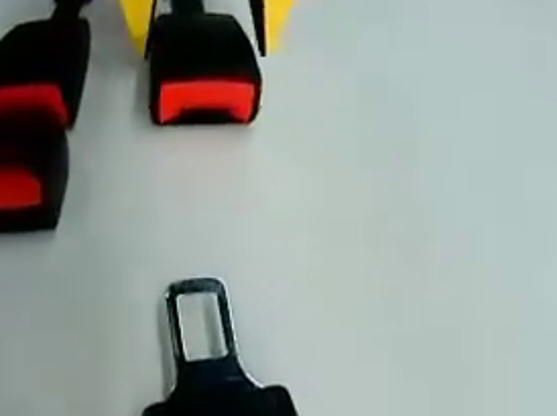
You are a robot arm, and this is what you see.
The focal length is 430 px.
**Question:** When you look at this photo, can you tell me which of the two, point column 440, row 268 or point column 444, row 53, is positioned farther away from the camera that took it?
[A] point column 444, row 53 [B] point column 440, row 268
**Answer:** [A]

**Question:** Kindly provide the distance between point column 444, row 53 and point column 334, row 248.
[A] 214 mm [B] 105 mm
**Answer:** [A]

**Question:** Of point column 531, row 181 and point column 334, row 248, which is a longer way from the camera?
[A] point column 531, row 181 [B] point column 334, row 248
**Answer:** [A]

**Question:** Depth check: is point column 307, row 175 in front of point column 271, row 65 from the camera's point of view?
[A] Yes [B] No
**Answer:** [A]

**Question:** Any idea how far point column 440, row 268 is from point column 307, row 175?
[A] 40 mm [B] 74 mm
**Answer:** [B]

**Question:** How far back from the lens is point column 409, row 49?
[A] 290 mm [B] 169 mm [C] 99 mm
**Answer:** [A]

